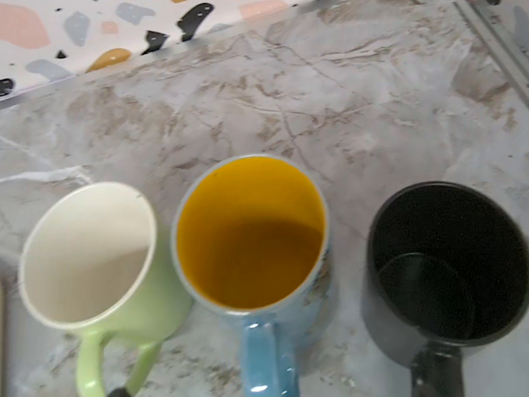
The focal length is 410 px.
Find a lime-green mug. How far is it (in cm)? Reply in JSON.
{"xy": [79, 254], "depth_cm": 26.8}
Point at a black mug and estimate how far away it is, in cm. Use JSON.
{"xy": [449, 264], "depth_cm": 29.0}
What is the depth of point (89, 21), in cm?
44.5
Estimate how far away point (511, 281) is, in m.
0.219
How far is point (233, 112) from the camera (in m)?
0.403
